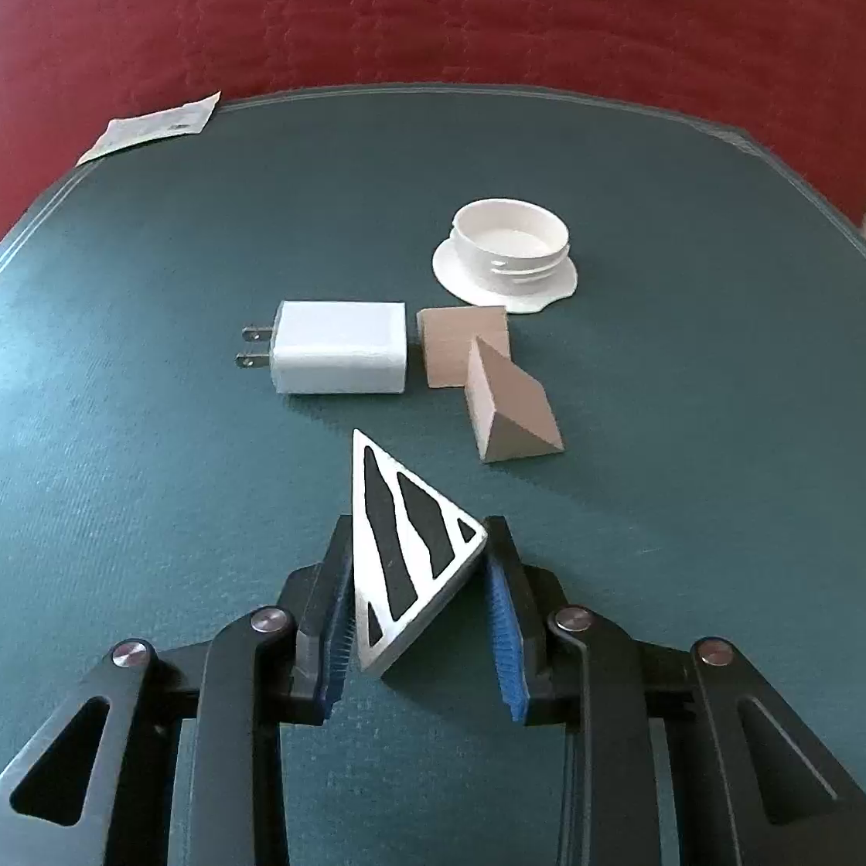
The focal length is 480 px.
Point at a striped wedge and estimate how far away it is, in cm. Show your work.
Location: (408, 550)
Endpoints: (352, 553), (482, 553)
Apparent span = 482 − 352 = 130 px
Actual span ≈ 2.8 cm
Distance from the camera = focal length × actual span ÷ apparent span = 480 × 2.8 ÷ 130 = 10.3 cm
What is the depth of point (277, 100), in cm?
40.1
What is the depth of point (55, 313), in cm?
19.6
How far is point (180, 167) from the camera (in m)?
0.305
